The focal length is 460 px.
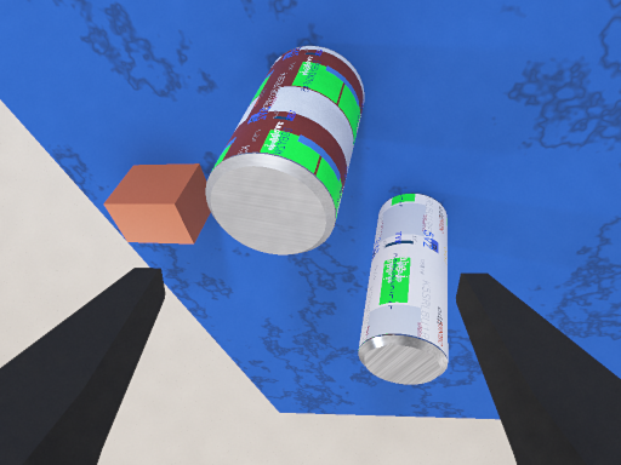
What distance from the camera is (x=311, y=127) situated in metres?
0.22

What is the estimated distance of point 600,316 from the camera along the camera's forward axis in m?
0.41

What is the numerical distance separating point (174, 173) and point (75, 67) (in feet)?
0.33

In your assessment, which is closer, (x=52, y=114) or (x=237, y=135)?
(x=237, y=135)

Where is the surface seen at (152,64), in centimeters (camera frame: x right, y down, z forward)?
(-11.0, -11.6, 31.8)

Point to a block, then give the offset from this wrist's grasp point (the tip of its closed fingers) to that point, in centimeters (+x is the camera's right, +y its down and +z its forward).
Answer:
(160, 204), offset (-11.2, -3.6, 21.2)

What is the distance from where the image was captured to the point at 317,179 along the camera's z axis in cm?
20.7

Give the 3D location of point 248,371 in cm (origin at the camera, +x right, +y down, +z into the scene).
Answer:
(-8.5, 18.8, 62.2)

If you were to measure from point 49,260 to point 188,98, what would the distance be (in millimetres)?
2187

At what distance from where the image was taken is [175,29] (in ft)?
0.97

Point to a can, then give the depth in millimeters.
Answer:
(290,154), 205 millimeters

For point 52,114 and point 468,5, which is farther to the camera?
point 52,114

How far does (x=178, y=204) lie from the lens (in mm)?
345

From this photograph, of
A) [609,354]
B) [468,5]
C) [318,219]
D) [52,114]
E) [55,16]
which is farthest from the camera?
[609,354]

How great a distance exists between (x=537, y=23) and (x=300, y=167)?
16.2cm

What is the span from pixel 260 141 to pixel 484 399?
18.64 inches

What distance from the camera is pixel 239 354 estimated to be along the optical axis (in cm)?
59.2

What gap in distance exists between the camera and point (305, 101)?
0.24m

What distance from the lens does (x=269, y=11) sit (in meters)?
0.28
